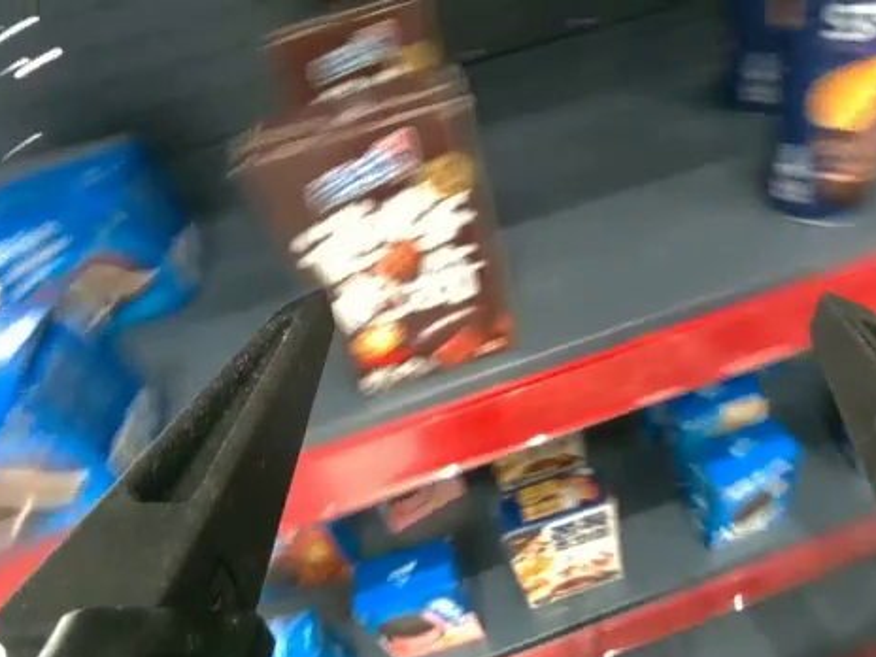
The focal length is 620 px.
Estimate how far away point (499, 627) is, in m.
0.624
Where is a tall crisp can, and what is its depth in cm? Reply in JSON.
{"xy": [856, 50], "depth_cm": 30.4}
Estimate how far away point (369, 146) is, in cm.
25.1
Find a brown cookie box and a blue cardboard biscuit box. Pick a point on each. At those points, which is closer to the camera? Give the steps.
Brown cookie box: at (361, 172), depth ≈ 25.7 cm
Blue cardboard biscuit box: at (412, 606), depth ≈ 55.0 cm
Comparison: 25.7 < 55.0
Closer: brown cookie box
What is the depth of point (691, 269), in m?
0.372
